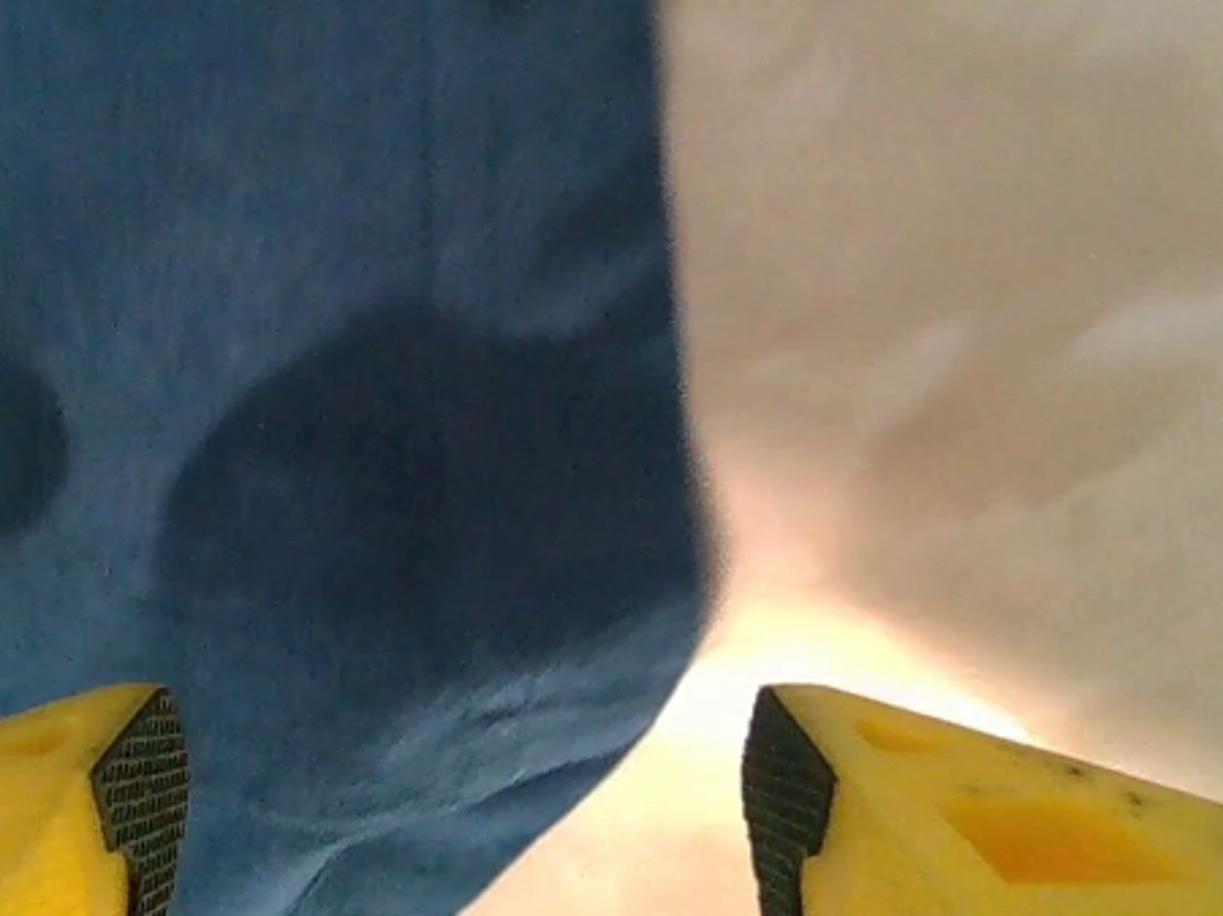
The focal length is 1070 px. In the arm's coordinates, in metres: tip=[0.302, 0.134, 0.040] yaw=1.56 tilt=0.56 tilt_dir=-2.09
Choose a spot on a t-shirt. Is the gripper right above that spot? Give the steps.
T-shirt: pixel (129, 235)
Where the gripper would land: (581, 619)
Gap right in the picture ≈ -0.055 m
Gap up in the picture ≈ 0.039 m
Picture right, in the arm's axes = (cos(yaw), sin(yaw)) = (cos(1.56), sin(1.56)) = (0.011, 1.000)
Picture up, in the arm's axes = (-sin(yaw), cos(yaw)) = (-1.000, 0.011)
Move = gap right · picture right + gap up · picture up = -0.055 · (0.011, 1.000) + 0.039 · (-1.000, 0.011) = (-0.040, -0.055) m
Target = tip + move = (0.302, 0.134) + (-0.040, -0.055) = (0.262, 0.079) m
Length of the move = √((-0.040)² + (-0.055)²) = 0.068 m
Lined up (within 0.02 m)? 0.068 ≥ 0.02, so no
